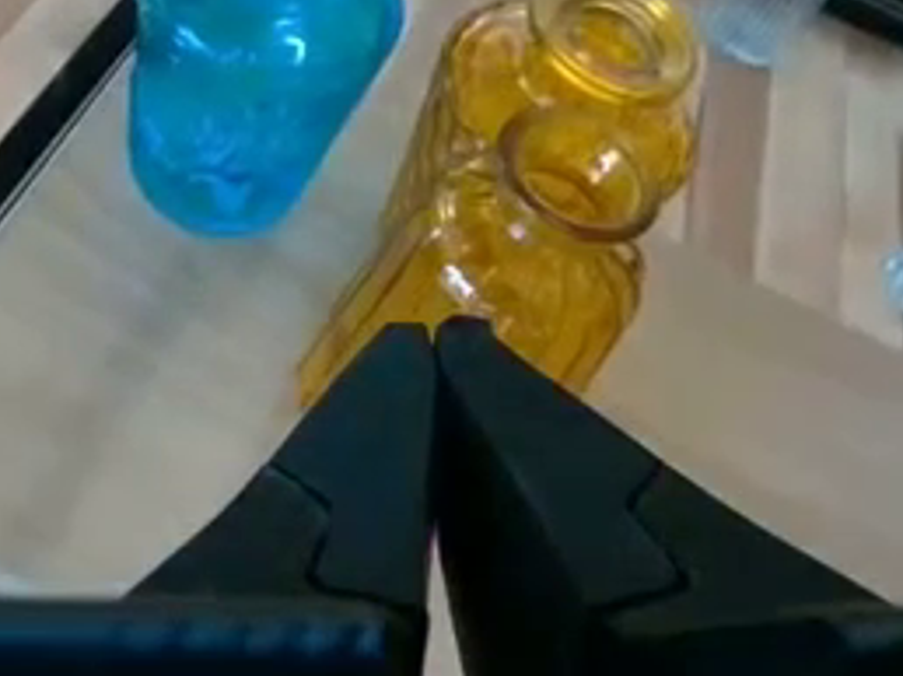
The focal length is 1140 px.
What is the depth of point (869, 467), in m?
0.350
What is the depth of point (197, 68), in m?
0.284
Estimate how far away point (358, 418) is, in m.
0.081
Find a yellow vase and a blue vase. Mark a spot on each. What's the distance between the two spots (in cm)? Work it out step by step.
Yellow vase: at (512, 253), depth ≈ 23.3 cm
Blue vase: at (271, 12), depth ≈ 27.8 cm
Difference in the image plane ≈ 7.6 cm
Depth difference = 27.8 - 23.3 = 4.5 cm
Distance = √(difference in the image plane² + depth difference²) = √(7.6² + 4.5²) = 8.8 cm
